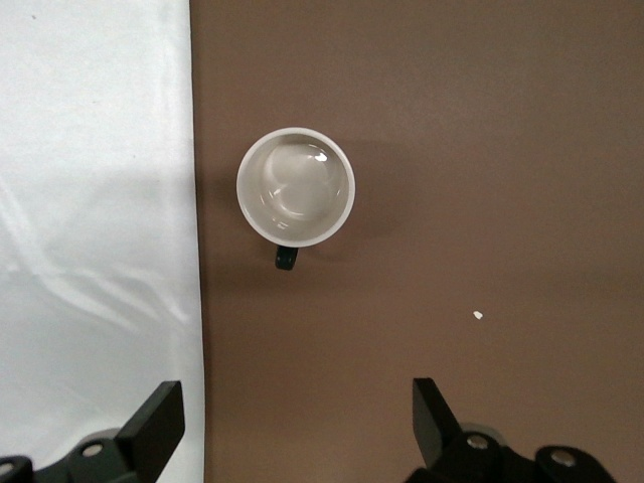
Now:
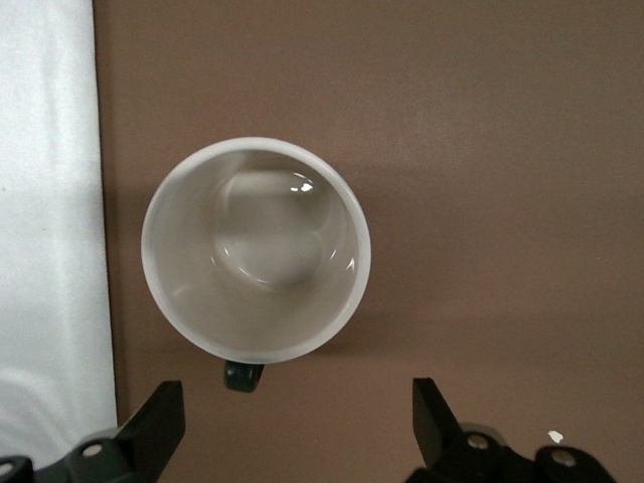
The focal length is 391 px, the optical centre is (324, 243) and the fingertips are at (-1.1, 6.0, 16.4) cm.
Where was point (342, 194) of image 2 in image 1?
[342, 160]
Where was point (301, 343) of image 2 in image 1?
[317, 236]
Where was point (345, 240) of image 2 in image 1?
[343, 187]
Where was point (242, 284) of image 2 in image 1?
[281, 215]
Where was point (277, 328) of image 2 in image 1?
[303, 234]
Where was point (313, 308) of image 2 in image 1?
[323, 225]
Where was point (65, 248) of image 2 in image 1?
[172, 194]
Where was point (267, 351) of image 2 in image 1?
[299, 241]
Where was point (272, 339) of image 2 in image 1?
[301, 237]
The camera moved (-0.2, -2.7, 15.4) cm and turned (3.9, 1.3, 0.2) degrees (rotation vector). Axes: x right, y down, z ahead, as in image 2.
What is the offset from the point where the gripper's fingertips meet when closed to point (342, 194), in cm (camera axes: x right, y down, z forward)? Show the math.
Match in image 1: (342, 160)
Lens distortion: small
Corrected for the turn = (342, 160) rotated by (-3.9, -1.3, -0.2) degrees = (333, 187)
Parallax in x = 333 - 342 = -9 px, too small to triangulate
Estimated depth ≈ 17.0 cm
Right of the camera = (x - centre x) · depth / focal length = (342 - 324) · 17.0 / 391 = 0.8 cm
Down from the camera = (y - centre y) · depth / focal length = (194 - 243) · 17.0 / 391 = -2.1 cm
From the fingertips = (right, down, depth) - fingertips = (0.8, -2.1, 17.0) - (-1.1, 6.0, 16.4) = (1.9, -8.1, 0.6) cm
Is that point where the fingertips would close? no
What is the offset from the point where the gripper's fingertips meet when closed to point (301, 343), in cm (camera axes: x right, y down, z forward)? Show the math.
Match in image 1: (317, 236)
Lens distortion: small
Corrected for the turn = (317, 236) rotated by (-3.9, -1.3, -0.2) degrees = (308, 263)
Parallax in y = 263 - 343 = -80 px
Pixels from centre = 263 - 243 = 20 px
Depth = (focal length · move down - pixels from centre · move ahead) / parallax = (391 · (-2.7) - 20 · 15.4) / (-80) = (-1055.7 - 308) / (-80) = -1363.7 / (-80) = 17.0 cm
Right of the camera = (x - centre x) · depth / focal length = (301 - 324) · 17.0 / 391 = -1.0 cm
Down from the camera = (y - centre y) · depth / focal length = (343 - 243) · 17.0 / 391 = 4.3 cm
From the fingertips = (right, down, depth) - fingertips = (-1.0, 4.3, 17.0) - (-1.1, 6.0, 16.4) = (0.1, -1.7, 0.6) cm
Is that point where the fingertips would close? maybe
